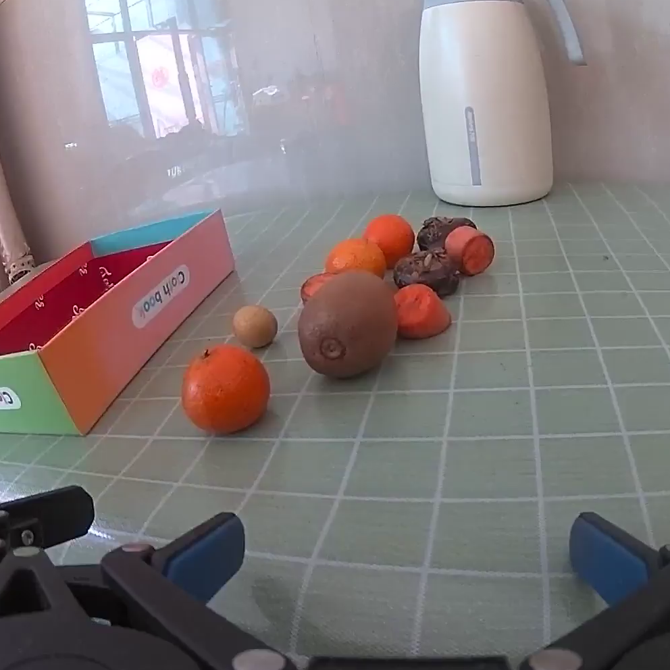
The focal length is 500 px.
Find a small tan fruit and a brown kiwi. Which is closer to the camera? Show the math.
Small tan fruit: pixel (253, 323), depth ~ 27.8 cm
Brown kiwi: pixel (347, 327), depth ~ 22.4 cm
Compare the depths: 22.4 < 27.8
Closer: brown kiwi
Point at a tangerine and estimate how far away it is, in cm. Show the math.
Position in the image: (227, 384)
Edge pixels: (225, 344), (225, 433)
Size in pixels = 433 - 344 = 89 px
Actual size ~ 4.0 cm
Depth = focal length * actual size / size in pixels = 500 * 4.0 / 89 = 22.5 cm
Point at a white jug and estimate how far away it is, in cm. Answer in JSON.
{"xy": [482, 76], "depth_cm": 39.0}
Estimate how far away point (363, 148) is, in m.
0.562
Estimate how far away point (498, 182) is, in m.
0.443
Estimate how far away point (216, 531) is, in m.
0.113
